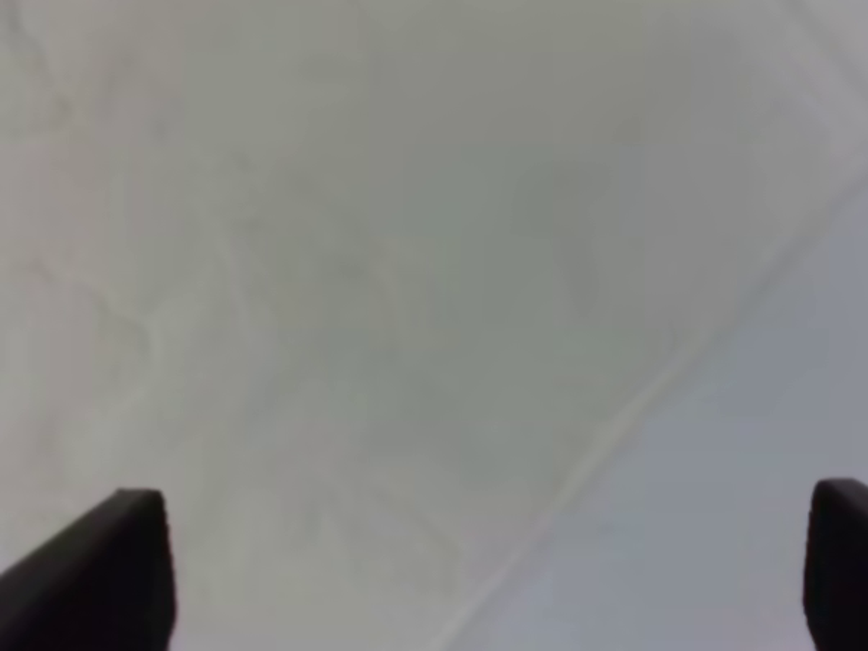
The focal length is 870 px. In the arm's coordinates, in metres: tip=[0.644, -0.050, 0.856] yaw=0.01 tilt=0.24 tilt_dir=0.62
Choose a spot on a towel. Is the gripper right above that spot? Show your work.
Towel: pixel (347, 248)
Spot straight below the gripper: (378, 318)
Error right in the picture ≈ -0.008 m
Error up in the picture ≈ 0.018 m
Picture right, in the arm's axes = (cos(yaw), sin(yaw)) = (cos(0.01), sin(0.01)) = (1.000, 0.010)
Picture up, in the arm's axes = (-sin(yaw), cos(yaw)) = (-0.010, 1.000)
Move = error right · picture right + error up · picture up = -0.008 · (1.000, 0.010) + 0.018 · (-0.010, 1.000) = (-0.008, 0.018) m
New position = tip + move = (0.644, -0.050) + (-0.008, 0.018) = (0.636, -0.032) m
Distance to move = √((-0.008)² + 0.018²) = 0.01970 m
Lined up (within 0.02 m)? 0.01970 < 0.02, so yes
